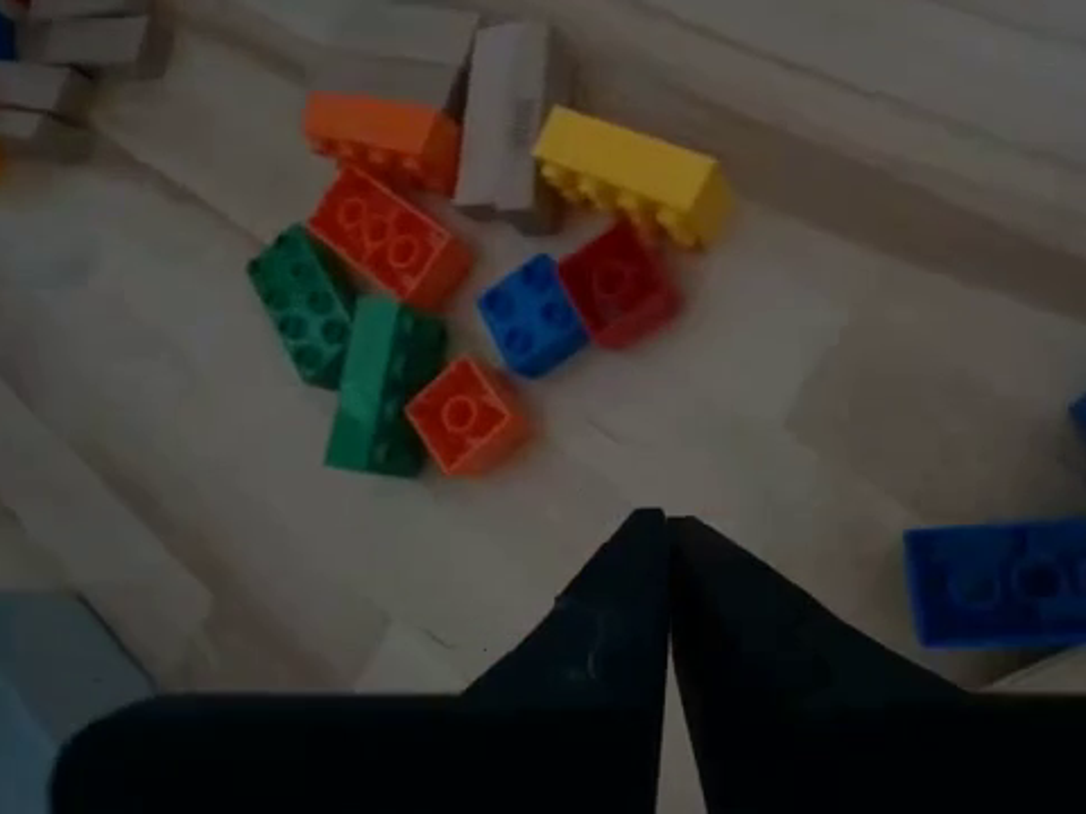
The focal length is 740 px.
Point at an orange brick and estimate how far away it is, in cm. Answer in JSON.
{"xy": [392, 136], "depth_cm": 28.1}
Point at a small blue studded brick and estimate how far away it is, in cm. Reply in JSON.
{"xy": [528, 313], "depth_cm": 26.2}
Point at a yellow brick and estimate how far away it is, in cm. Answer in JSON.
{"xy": [612, 168], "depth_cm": 24.6}
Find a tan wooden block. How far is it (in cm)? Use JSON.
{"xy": [30, 87], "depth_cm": 39.2}
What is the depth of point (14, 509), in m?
0.369
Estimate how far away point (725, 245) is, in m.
0.262
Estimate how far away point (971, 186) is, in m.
0.237
